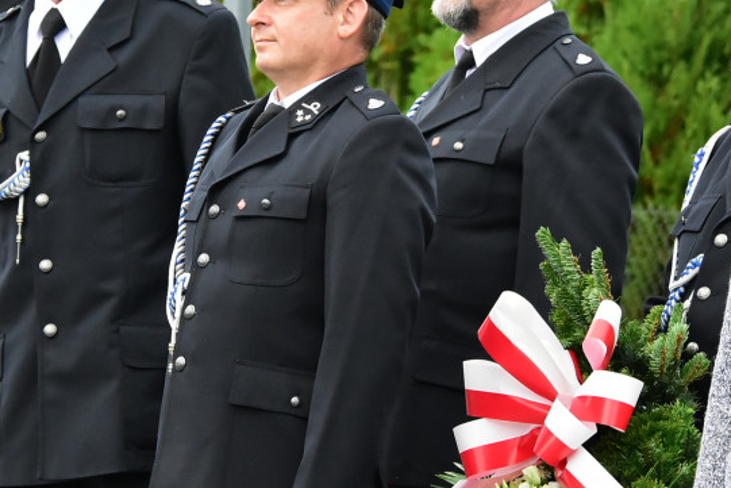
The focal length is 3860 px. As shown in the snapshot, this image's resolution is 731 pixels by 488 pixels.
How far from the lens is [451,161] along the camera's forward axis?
30.1 feet

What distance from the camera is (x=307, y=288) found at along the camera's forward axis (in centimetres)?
781

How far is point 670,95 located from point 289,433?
256 inches

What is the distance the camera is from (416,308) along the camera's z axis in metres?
7.75

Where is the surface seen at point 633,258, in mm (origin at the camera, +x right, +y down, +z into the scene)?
(950, 53, 13731)

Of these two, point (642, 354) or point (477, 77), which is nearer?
point (642, 354)

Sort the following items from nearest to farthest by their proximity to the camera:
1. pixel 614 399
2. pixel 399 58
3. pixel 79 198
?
pixel 614 399, pixel 79 198, pixel 399 58

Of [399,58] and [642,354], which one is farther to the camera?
[399,58]

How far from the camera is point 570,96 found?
9.05 meters

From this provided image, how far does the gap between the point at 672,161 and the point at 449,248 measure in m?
5.06

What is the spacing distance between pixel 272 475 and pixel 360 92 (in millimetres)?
892

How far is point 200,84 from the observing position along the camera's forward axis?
909cm

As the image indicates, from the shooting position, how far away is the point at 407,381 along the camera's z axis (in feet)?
29.4

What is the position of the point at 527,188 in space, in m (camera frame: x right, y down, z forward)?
(0.37, -0.13, 8.90)

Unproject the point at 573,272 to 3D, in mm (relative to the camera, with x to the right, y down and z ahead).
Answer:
(420, 57, 7797)

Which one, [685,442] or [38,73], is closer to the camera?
[685,442]

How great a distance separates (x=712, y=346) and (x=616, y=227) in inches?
17.1

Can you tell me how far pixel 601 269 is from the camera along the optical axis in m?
7.83

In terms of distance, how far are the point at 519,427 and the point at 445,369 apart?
1.29 m

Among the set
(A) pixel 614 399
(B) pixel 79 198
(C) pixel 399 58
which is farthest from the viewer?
(C) pixel 399 58

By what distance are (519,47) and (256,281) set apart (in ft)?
6.04

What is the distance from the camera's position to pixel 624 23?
1422cm

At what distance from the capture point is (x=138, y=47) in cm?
911
